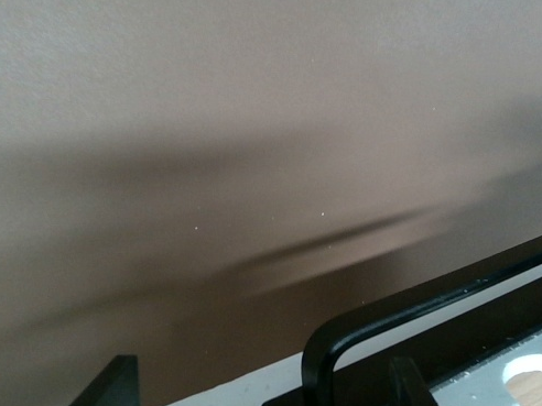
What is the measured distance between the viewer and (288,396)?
6.82 inches

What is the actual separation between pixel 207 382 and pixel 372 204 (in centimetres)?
18.7

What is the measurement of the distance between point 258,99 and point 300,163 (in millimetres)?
55

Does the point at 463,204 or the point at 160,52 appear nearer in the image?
the point at 160,52

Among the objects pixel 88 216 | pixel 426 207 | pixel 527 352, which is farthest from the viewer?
pixel 426 207

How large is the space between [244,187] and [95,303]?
0.389 feet

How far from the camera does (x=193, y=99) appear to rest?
26.5 cm

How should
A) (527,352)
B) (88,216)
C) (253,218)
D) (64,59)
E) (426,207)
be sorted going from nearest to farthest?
(527,352)
(64,59)
(88,216)
(253,218)
(426,207)

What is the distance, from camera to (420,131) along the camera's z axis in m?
0.346

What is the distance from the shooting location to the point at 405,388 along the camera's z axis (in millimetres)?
124

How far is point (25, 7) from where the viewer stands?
21.9 centimetres

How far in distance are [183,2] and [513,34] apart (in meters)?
0.291

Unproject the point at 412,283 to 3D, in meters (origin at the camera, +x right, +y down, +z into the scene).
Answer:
(0.130, 0.074, 0.383)

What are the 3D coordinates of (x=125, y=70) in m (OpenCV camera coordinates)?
(-0.082, -0.075, 0.245)

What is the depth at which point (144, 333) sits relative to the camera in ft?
0.942

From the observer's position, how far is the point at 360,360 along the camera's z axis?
0.185 metres

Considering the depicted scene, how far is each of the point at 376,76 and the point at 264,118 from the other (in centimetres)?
9.6

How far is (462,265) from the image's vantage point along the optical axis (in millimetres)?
406

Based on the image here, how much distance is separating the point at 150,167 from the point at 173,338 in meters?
0.120

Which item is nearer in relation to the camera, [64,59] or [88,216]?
[64,59]

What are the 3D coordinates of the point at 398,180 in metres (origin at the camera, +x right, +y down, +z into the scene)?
(0.105, -0.018, 0.348)

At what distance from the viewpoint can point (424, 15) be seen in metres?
0.322

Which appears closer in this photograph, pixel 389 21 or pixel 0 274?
pixel 0 274
